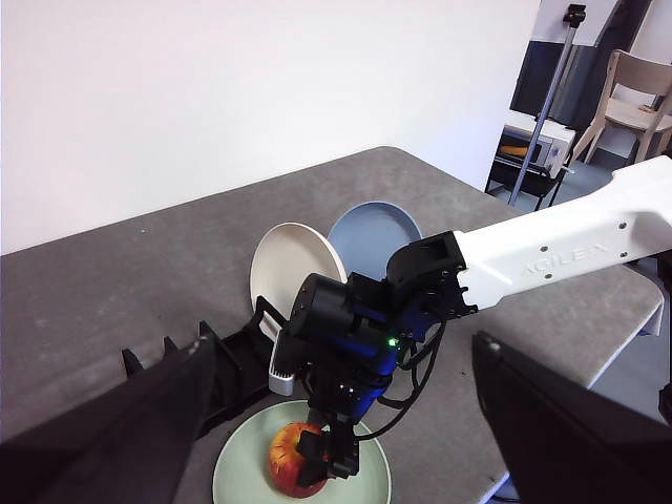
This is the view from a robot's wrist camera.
How far to the left or right of where the gripper is pointing is the apple located at (291, 458)? I need it in millimeters. -> left 56 mm
Quick check: fingertips to the apple located at (291, 458), along the approach axis, how far? I need it in millimeters. -> 286 mm
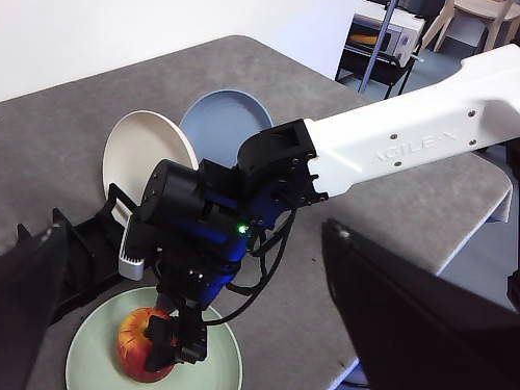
How far to the left or right of where the gripper is pointing is the apple located at (137, 346)? I need it in millimeters. -> left 61 mm
Quick check: fingertips to the apple located at (137, 346), along the approach axis, how far? I need it in millimeters. -> 283 mm
